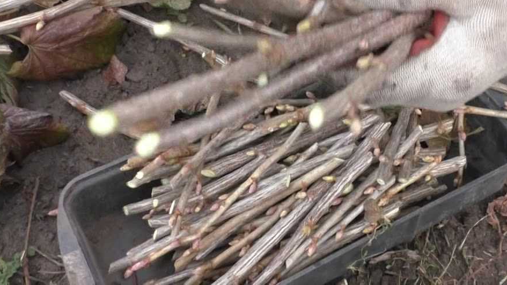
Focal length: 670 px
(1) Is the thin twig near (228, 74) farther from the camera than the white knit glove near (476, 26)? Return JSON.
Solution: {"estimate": false}
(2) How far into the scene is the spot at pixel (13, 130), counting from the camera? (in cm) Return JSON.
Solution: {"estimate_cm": 53.2}
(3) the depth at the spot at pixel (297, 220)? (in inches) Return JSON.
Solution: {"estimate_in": 19.0}
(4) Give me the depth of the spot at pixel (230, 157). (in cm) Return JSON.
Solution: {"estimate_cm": 49.4}
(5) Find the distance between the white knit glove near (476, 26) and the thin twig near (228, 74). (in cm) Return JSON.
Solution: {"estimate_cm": 13.8}
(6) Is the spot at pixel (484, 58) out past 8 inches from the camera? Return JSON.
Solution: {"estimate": true}
